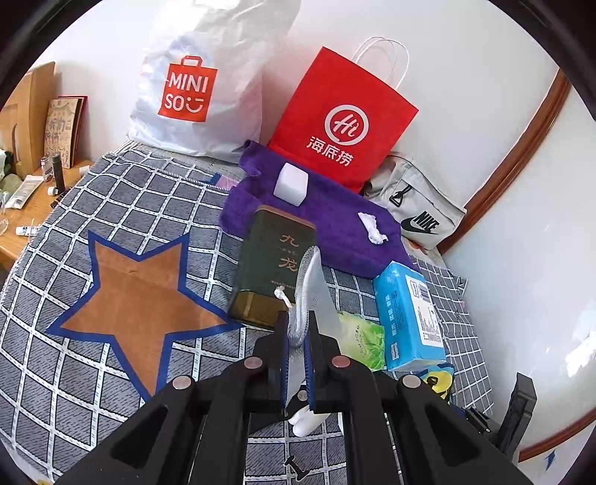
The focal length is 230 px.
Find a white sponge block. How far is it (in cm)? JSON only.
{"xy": [292, 181], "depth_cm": 38.0}
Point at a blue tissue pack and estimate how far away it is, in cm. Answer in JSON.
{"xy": [408, 319], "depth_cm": 26.8}
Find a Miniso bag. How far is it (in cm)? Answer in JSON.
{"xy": [197, 105], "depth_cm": 25.8}
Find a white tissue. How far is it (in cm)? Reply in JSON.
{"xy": [369, 221], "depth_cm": 46.8}
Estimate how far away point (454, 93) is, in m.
0.374
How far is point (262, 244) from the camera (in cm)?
21.8
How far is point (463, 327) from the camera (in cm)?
44.1
